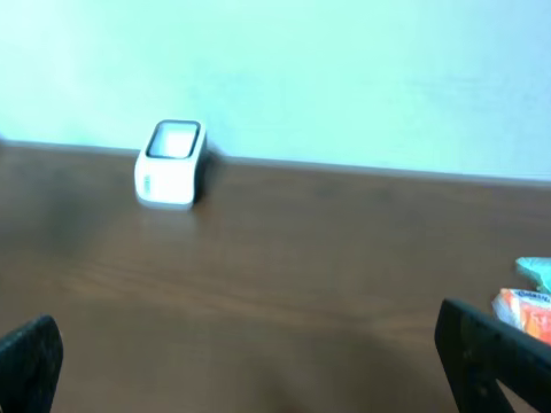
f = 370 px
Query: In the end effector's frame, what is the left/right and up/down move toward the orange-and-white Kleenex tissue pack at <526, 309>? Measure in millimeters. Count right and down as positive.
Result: [268, 161]
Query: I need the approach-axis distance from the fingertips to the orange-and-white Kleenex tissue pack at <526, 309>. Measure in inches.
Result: 8.0
